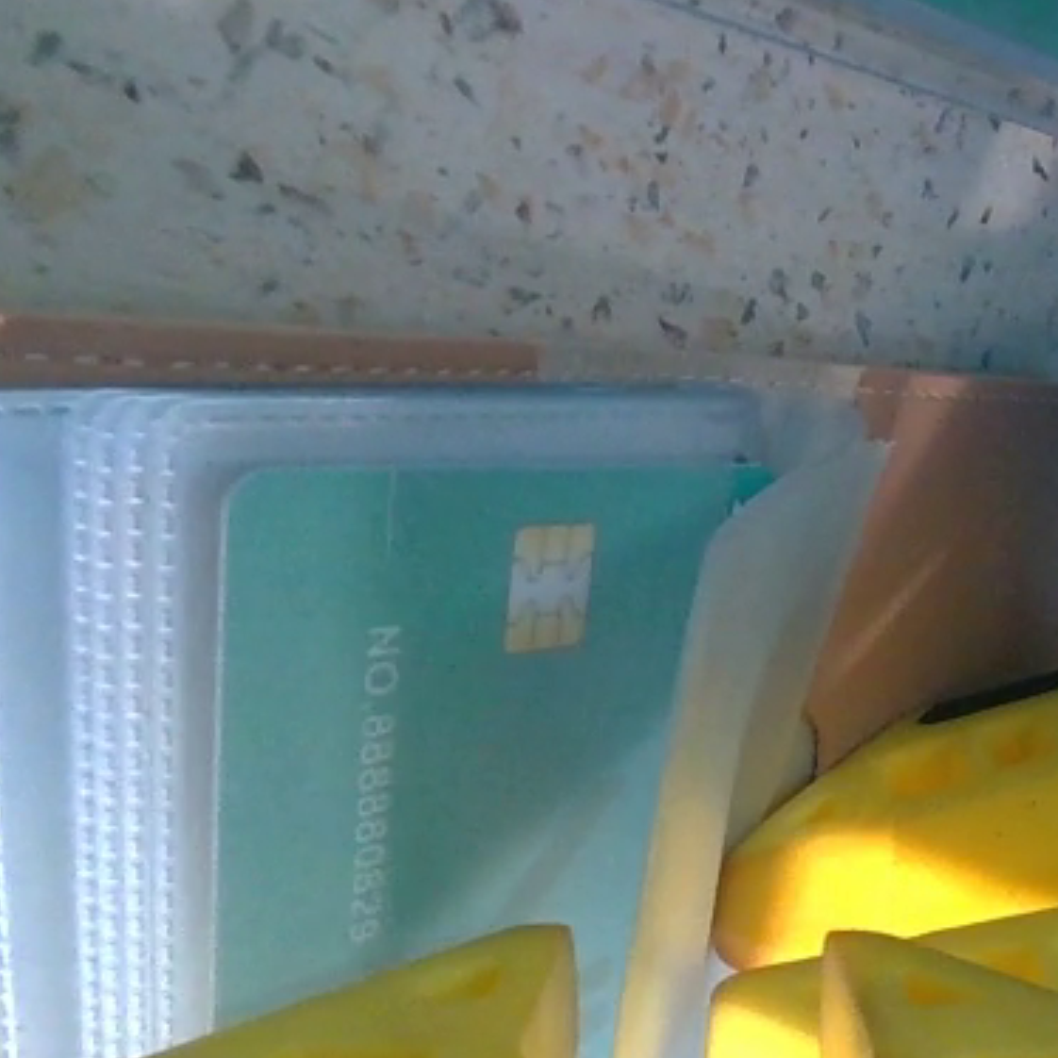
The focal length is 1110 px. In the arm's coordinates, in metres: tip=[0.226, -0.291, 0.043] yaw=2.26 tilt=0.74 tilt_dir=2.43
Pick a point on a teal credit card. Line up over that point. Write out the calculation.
Teal credit card: at (442, 728)
Where the gripper would land: (551, 875)
Gap right in the image ≈ -0.010 m
Gap up in the image ≈ 0.020 m
Image right, in the arm's axes = (cos(yaw), sin(yaw)) = (cos(2.26), sin(2.26)) = (-0.636, 0.772)
Image up, in the arm's axes = (-sin(yaw), cos(yaw)) = (-0.772, -0.636)
Move = gap right · image right + gap up · image up = -0.010 · (-0.636, 0.772) + 0.020 · (-0.772, -0.636) = (-0.009, -0.020) m
New position = tip + move = (0.226, -0.291) + (-0.009, -0.020) = (0.217, -0.311) m
Length of the move = √((-0.009)² + (-0.020)²) = 0.022 m
Lined up before the move (within 0.02 m)? 0.022 ≥ 0.02, so no
